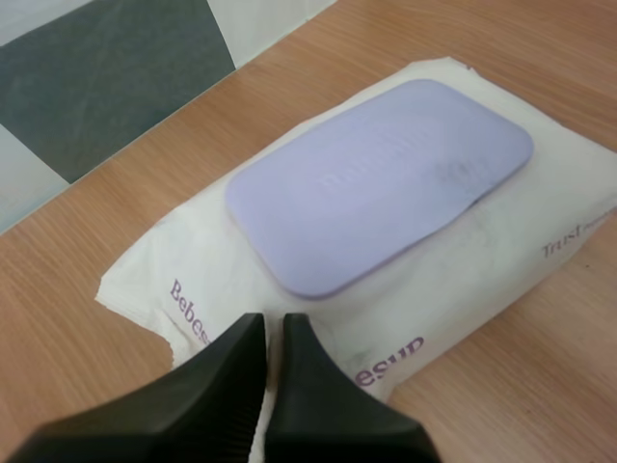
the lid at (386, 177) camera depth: 140 millimeters
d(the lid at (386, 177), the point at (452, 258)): 38 millimeters
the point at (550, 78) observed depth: 256 millimeters
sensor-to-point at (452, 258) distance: 130 millimeters
